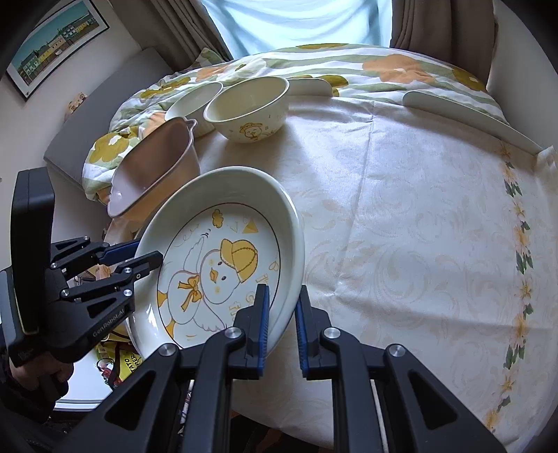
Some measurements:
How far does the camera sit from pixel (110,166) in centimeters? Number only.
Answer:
64
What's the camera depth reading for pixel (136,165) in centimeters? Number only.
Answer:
27
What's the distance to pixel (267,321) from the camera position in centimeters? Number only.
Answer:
9
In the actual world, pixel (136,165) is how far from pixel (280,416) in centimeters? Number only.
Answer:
37
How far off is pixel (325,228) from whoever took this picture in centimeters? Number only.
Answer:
18
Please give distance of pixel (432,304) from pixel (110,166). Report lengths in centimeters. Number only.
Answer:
103
